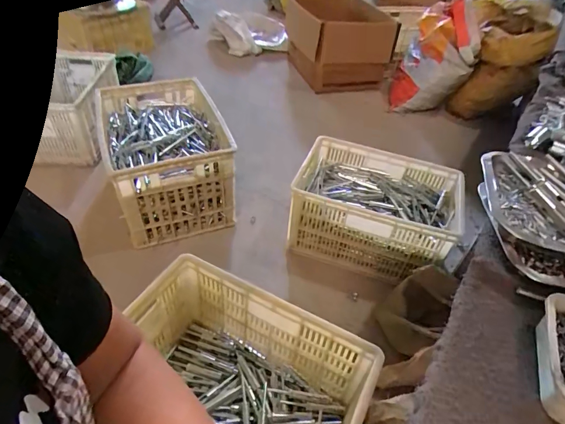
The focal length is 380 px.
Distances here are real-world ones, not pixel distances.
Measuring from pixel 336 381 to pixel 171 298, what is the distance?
1.326 ft

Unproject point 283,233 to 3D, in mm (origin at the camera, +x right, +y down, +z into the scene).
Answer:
(5, 66, 1176)

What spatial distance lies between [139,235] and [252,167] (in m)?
0.512

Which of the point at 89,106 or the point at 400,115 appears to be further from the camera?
the point at 400,115

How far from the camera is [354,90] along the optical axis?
203.8cm

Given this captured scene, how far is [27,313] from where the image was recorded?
210 mm

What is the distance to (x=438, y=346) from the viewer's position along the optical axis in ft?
1.271

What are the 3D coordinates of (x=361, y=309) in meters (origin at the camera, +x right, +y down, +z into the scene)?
(0.221, 0.273, 1.064)

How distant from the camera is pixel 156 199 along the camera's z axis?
3.453ft

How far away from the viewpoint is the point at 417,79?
5.771 feet

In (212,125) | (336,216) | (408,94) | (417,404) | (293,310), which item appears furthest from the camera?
(408,94)

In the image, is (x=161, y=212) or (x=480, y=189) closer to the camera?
(x=480, y=189)

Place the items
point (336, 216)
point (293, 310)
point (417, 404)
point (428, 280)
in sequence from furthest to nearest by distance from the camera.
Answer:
point (336, 216) → point (428, 280) → point (293, 310) → point (417, 404)

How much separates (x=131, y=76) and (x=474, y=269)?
1660 millimetres

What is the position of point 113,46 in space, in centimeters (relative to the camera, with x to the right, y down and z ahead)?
(-74.9, -73.3, 167.8)

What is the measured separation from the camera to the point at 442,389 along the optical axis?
34.8 cm

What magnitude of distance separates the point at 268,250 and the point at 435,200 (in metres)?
0.534

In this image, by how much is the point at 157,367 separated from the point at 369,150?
968 millimetres

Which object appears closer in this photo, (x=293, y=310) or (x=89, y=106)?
(x=293, y=310)

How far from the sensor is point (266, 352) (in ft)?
2.896

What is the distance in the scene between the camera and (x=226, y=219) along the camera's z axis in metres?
1.203

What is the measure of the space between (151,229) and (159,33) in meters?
1.406

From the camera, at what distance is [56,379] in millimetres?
220
